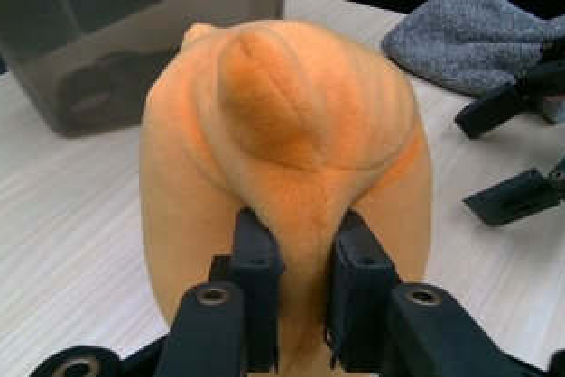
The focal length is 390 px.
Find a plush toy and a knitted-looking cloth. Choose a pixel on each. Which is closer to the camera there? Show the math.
Plush toy: pixel (284, 130), depth ≈ 8.4 cm
Knitted-looking cloth: pixel (464, 42), depth ≈ 33.6 cm
Depths: 8.4 < 33.6
Answer: plush toy
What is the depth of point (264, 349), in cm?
8.1
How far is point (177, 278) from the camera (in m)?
0.127
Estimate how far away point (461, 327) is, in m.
0.063
